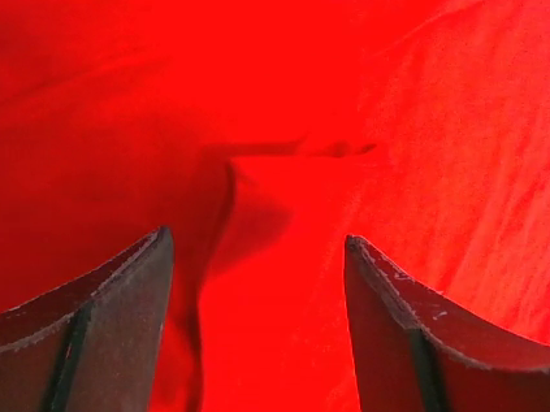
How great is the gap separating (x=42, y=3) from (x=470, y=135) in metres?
0.234

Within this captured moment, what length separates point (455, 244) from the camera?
0.301 m

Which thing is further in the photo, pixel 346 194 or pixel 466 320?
pixel 346 194

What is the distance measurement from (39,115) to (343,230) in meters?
0.135

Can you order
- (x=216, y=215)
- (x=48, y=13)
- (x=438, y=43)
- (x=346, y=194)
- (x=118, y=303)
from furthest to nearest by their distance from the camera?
(x=438, y=43) → (x=346, y=194) → (x=216, y=215) → (x=48, y=13) → (x=118, y=303)

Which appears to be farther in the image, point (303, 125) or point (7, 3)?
point (303, 125)

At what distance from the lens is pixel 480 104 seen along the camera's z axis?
286 mm

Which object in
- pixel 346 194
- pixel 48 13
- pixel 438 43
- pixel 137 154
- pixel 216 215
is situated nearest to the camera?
pixel 48 13

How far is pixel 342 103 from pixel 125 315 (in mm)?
132

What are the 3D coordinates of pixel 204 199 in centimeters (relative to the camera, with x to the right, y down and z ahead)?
(-2.4, -0.2, 17.4)

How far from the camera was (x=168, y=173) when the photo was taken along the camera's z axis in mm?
161

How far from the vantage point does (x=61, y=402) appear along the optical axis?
0.077 metres

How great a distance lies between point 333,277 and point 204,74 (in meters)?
0.109

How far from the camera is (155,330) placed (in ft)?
0.426

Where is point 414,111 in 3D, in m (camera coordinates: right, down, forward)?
(0.068, -0.046, 0.245)

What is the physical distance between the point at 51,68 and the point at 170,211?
58 mm

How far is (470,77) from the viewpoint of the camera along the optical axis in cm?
27.2

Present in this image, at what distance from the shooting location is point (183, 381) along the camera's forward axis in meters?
0.181

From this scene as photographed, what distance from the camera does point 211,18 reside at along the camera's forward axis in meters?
0.154

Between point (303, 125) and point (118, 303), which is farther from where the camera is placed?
point (303, 125)

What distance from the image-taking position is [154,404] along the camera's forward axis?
174 mm

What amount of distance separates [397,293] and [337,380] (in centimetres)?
15.7

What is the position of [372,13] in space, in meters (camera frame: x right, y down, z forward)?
(0.039, -0.077, 0.201)
